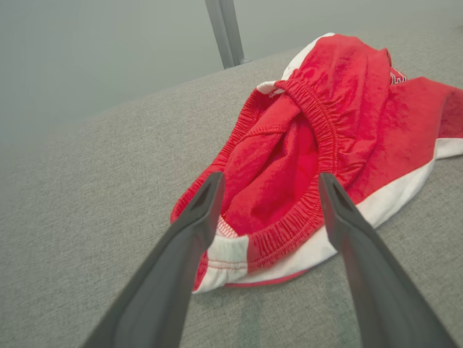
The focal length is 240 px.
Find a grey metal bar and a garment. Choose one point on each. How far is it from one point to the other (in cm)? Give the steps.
Grey metal bar: pixel (219, 17), depth ≈ 59.6 cm
Garment: pixel (350, 121), depth ≈ 18.4 cm
Gap across the image ≈ 39.0 cm
Depth gap = 59.6 - 18.4 = 41.2 cm
Distance = √(gap across the image² + depth gap²) = √(39.0² + 41.2²) = 56.7 cm
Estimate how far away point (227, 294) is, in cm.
15.1
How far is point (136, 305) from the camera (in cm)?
5.3
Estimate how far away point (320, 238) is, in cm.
15.1
